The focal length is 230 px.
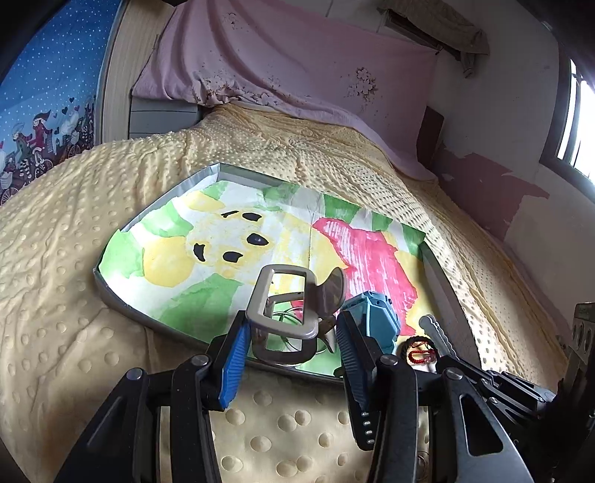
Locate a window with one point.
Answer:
(574, 123)

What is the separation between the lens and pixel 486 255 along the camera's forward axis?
662 mm

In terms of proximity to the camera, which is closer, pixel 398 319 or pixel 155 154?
pixel 398 319

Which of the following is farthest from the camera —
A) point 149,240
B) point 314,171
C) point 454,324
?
point 314,171

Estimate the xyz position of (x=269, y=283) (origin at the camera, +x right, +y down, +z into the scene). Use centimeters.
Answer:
(-1.4, 1.5, 13.8)

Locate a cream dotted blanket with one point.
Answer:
(93, 260)

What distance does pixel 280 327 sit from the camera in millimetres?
107

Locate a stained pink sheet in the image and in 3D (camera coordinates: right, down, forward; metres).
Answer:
[297, 62], at (0.024, -1.141, 0.967)

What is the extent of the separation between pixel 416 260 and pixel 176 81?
3.974 feet

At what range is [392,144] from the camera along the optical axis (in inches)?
48.95

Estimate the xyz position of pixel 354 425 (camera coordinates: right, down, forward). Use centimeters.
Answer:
(3.3, 8.9, 9.5)

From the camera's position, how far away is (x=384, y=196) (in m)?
0.517

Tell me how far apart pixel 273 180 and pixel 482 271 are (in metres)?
0.695

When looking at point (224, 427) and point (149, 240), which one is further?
point (149, 240)

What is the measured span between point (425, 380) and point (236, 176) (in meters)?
0.322

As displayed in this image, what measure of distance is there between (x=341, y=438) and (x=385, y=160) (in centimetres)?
108.7

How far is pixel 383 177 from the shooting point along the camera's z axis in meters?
0.674

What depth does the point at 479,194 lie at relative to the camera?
92.4 centimetres

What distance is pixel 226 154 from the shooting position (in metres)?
0.422

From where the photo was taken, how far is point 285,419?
0.371ft
